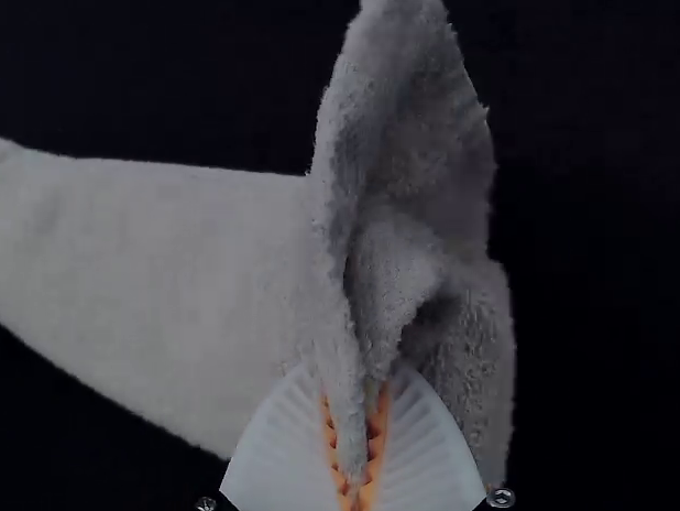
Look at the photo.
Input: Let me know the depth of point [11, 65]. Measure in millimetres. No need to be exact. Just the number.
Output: 400
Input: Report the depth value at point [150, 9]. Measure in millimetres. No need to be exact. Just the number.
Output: 342
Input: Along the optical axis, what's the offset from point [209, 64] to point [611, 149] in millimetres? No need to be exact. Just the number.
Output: -96
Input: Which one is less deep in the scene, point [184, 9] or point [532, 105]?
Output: point [532, 105]
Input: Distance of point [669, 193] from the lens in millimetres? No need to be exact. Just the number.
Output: 185
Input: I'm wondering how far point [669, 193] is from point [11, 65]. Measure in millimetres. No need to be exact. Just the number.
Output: 463
